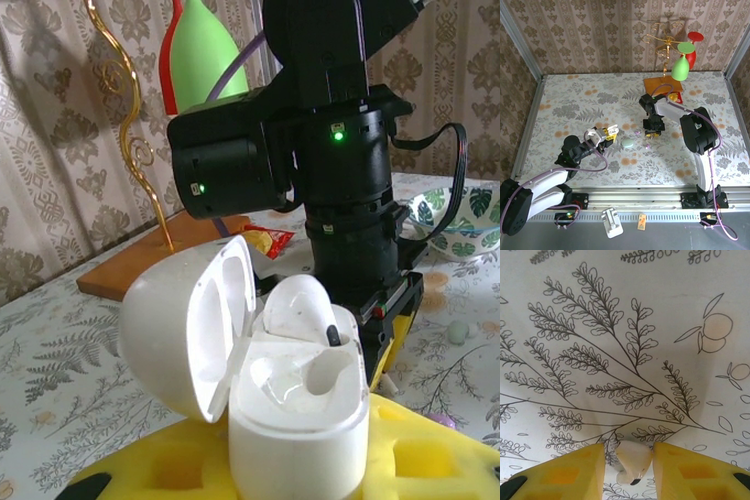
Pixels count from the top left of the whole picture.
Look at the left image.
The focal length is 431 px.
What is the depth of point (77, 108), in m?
0.571
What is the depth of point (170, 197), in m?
0.721
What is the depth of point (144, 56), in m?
0.636
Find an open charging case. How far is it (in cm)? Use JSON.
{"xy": [294, 418], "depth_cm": 5.5}
